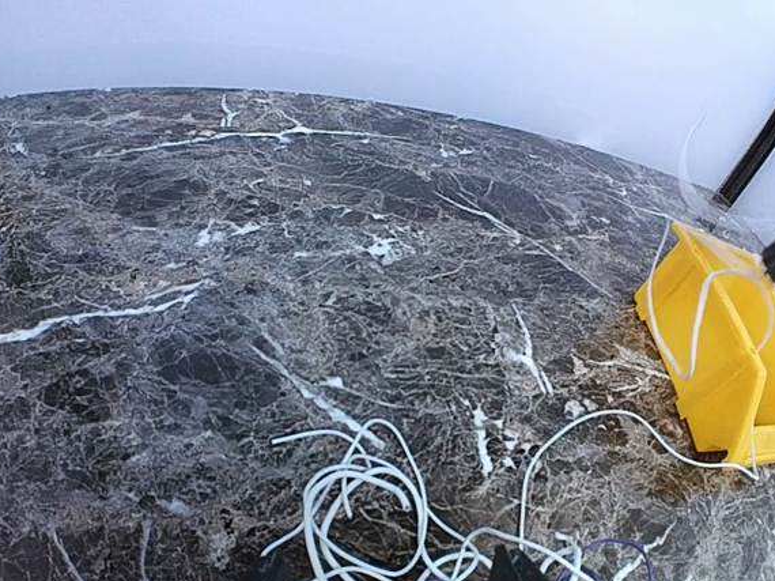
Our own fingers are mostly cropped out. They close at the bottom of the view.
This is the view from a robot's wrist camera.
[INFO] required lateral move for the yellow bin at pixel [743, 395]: right
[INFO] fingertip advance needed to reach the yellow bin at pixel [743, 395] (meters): 0.127
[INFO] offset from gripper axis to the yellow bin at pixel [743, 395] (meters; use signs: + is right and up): [0.219, -0.042]
